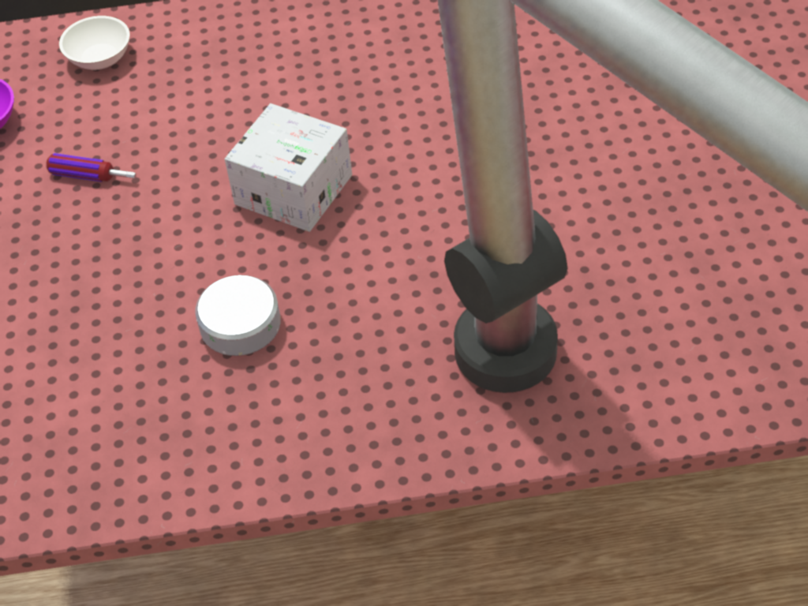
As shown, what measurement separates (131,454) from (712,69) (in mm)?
701

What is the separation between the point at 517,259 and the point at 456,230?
266mm

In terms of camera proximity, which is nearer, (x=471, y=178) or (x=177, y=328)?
(x=471, y=178)

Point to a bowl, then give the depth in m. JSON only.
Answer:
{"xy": [95, 42], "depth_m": 1.756}

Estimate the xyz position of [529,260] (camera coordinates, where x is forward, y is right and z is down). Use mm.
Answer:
(1280, 115, -39)

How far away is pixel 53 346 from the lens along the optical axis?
4.792ft

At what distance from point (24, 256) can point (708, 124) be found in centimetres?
85.5

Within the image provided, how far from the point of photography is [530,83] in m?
1.672

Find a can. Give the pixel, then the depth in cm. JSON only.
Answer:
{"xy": [237, 315], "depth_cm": 142.7}

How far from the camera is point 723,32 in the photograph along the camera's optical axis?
1709 mm

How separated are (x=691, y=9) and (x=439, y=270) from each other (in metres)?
0.519

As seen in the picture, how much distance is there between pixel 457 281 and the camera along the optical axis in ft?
4.325

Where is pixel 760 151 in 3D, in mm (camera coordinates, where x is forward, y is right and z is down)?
(951, 242, -103)

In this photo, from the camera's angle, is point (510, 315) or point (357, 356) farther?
point (357, 356)

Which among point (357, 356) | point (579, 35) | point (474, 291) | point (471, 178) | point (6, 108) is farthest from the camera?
point (6, 108)

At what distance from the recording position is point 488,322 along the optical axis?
1304 millimetres

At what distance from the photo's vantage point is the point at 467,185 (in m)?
1.225

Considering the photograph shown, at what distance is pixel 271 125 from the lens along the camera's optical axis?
5.068 ft

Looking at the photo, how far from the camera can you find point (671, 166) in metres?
1.572
